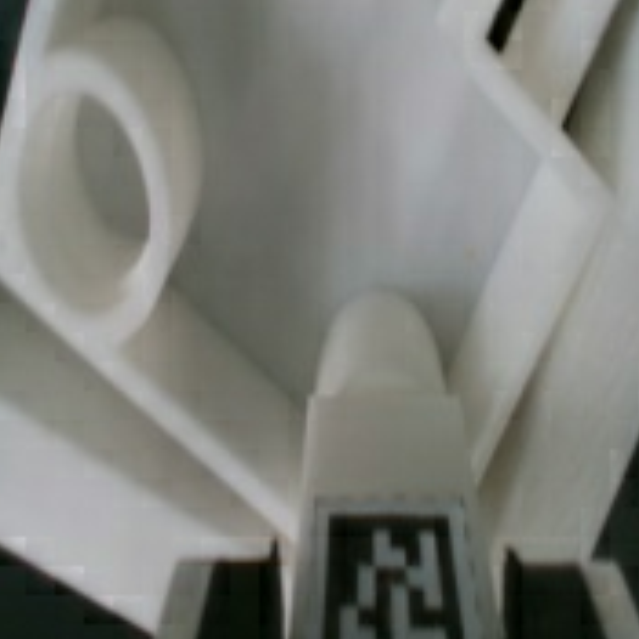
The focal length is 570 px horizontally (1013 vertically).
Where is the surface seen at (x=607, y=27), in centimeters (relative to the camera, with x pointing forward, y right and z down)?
(11.5, 5.9, -3.4)

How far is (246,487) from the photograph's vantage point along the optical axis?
124 millimetres

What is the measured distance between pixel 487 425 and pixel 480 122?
0.128 feet

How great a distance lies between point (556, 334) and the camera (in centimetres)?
11.1

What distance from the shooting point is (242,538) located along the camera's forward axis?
5.12 inches

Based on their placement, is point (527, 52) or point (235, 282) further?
point (235, 282)

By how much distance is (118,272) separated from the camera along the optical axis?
133 millimetres

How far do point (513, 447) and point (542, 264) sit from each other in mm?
22

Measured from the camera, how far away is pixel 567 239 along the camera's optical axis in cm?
10.8

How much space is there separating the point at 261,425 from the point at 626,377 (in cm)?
7.7

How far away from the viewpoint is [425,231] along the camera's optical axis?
136mm

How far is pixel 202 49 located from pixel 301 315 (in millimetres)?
42

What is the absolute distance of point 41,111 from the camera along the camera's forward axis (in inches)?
4.38

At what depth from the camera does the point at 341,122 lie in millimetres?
131

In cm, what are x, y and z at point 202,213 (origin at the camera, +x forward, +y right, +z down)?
(13.8, -2.8, -1.4)

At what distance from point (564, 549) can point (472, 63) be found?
0.202 ft

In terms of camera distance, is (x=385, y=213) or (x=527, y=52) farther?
(x=385, y=213)

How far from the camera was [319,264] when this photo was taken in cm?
13.9

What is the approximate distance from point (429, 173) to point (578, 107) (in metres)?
0.033

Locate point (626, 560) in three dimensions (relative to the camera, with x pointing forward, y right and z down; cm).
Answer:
(15.4, 8.4, 3.7)
